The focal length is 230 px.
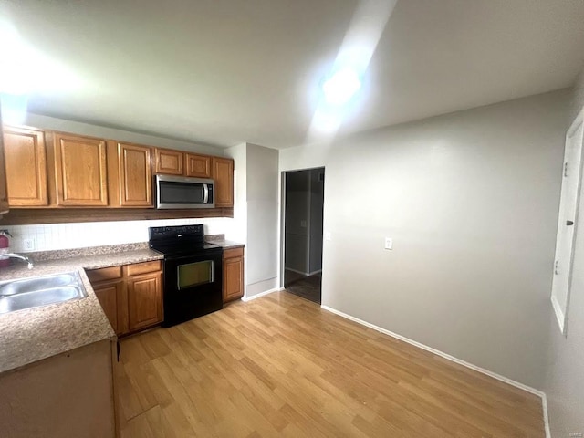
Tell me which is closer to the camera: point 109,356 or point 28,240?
point 109,356

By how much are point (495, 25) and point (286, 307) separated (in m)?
3.28

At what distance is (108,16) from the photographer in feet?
3.58

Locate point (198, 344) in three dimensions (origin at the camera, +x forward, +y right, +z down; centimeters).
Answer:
(242, -99, 132)

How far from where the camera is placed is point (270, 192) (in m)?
3.74

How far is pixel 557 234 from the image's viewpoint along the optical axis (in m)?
1.72

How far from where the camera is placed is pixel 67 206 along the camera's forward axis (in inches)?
91.9

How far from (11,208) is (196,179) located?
1689 mm

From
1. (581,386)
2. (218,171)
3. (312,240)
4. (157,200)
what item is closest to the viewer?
(581,386)

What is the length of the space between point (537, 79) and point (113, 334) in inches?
117

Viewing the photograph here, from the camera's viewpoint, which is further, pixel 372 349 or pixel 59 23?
pixel 372 349

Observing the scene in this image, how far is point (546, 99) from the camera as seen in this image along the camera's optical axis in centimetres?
173

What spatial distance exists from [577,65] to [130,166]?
385cm

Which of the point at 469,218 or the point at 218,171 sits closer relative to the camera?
the point at 469,218

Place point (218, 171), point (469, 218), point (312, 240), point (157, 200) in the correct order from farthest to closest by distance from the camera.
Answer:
point (312, 240), point (218, 171), point (157, 200), point (469, 218)

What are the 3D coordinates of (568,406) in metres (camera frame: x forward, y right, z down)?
(1.18, 1.43, 0.97)

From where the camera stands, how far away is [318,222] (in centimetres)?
500

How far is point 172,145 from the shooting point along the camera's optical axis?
334 centimetres

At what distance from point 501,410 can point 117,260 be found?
359 centimetres

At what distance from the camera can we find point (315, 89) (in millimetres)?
1765

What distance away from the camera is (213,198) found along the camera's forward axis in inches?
131

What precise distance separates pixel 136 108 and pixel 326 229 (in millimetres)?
2528

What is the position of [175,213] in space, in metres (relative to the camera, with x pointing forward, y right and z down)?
(3.33, -1.69, -0.07)
